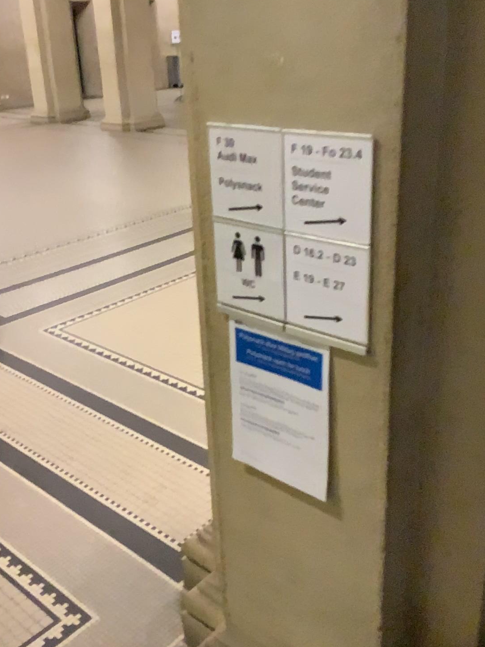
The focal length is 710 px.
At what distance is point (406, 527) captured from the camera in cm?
173

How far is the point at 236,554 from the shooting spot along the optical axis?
6.73ft

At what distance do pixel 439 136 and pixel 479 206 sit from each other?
16 centimetres

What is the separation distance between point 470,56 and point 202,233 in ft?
2.50

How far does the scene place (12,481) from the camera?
11.3ft

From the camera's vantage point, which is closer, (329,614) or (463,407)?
(463,407)

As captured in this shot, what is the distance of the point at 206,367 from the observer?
199cm

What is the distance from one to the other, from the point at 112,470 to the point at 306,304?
2209 millimetres

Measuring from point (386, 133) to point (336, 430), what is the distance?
680 mm

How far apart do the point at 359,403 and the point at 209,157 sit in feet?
2.13

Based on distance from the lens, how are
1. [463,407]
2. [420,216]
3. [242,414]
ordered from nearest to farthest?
1. [420,216]
2. [463,407]
3. [242,414]

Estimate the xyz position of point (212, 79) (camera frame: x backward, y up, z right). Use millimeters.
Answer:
(-1519, 532, -65)

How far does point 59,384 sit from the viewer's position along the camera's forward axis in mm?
4297

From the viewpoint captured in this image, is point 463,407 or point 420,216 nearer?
point 420,216

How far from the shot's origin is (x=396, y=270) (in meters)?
1.40

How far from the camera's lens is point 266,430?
1.76 m

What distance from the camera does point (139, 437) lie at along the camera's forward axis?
12.3 ft

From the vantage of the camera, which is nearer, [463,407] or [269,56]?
[269,56]

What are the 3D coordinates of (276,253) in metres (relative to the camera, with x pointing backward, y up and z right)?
(-1.55, 0.15, 0.07)

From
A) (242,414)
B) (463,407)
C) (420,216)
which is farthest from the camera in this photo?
(242,414)

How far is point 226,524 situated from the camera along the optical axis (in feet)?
6.69

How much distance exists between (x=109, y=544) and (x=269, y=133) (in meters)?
2.13

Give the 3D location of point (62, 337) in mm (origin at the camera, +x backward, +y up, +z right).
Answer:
(-4895, -96, -1253)
